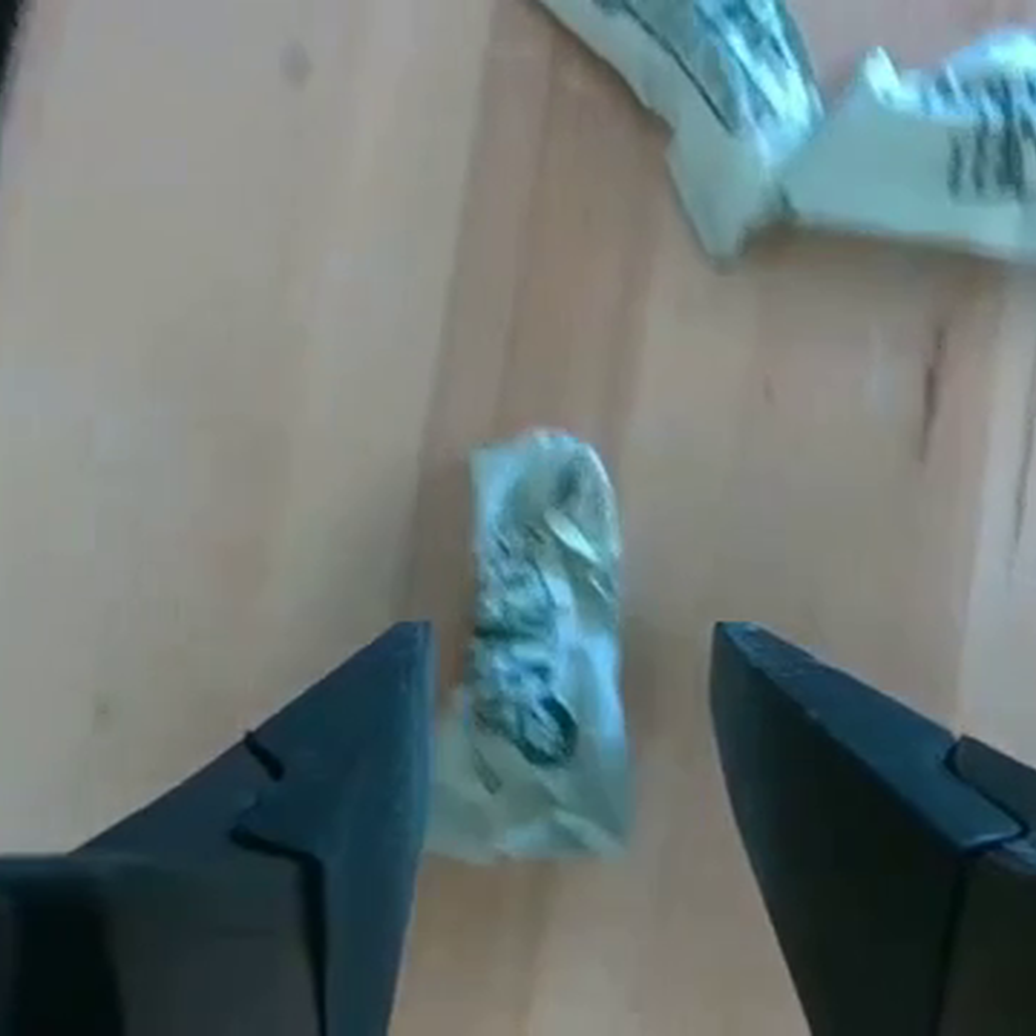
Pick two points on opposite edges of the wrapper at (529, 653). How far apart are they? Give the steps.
Physical size ≈ 4.8 cm
Edges: (529, 435), (529, 856)
Apparent size = 856 - 435 = 421 px
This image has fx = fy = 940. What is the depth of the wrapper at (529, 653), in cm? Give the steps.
Depth = focal length × physical size / apparent size = 940 × 4.8 / 421 = 10.7 cm
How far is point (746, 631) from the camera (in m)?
0.104
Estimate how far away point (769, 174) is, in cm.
11.1
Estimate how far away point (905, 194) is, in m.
0.106
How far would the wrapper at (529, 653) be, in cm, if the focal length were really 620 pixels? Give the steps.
Depth = focal length × physical size / apparent size = 620 × 4.8 / 421 = 7.1 cm
